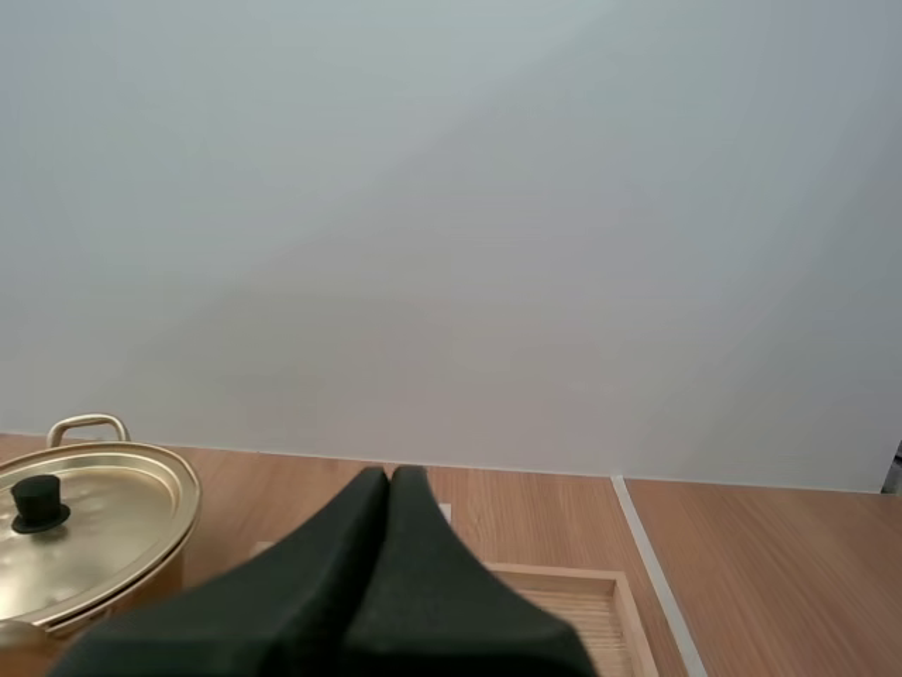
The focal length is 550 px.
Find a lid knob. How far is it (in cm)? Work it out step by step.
Position in the image: (42, 511)
Edge pixels: (28, 479), (45, 530)
Size in pixels = √((45 - 28)² + (530 - 479)²) = 54 px
True size ≈ 3.1 cm
Distance from the camera = focal length · true size / size in pixels = 550 · 3.1 / 54 = 31.6 cm
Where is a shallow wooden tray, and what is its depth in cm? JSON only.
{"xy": [594, 600], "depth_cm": 36.9}
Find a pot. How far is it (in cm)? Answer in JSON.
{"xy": [99, 515], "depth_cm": 32.6}
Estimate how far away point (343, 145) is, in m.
0.425
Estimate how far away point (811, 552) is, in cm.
43.8
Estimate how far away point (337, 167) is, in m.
0.431
